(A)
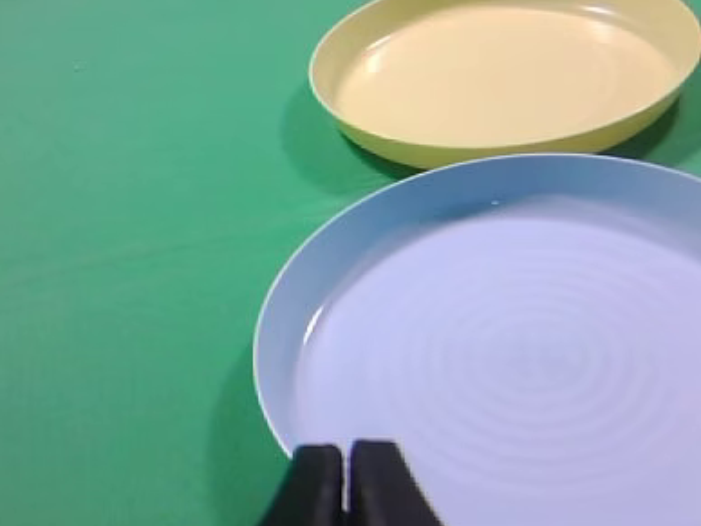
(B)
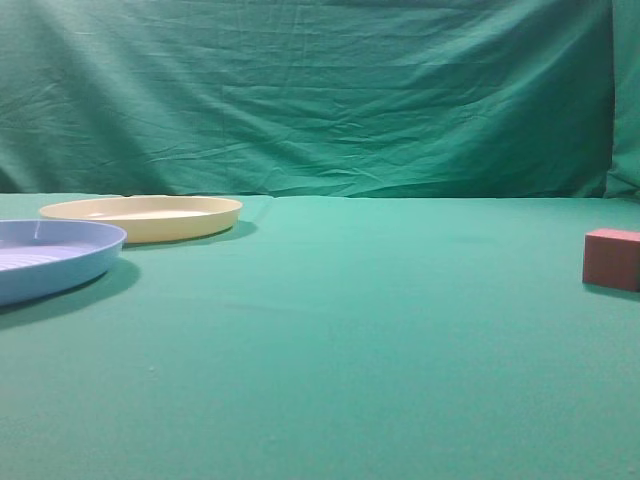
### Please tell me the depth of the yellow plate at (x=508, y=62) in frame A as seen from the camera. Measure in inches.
19

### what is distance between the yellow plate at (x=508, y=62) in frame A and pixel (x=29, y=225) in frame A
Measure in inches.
11

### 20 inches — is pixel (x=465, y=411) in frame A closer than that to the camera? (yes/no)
yes

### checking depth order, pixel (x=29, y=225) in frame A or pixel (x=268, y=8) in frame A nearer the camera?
pixel (x=29, y=225) in frame A

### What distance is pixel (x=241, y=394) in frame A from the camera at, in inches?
13

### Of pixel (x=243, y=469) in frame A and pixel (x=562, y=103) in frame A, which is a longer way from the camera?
pixel (x=562, y=103) in frame A

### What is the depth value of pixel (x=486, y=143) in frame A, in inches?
17

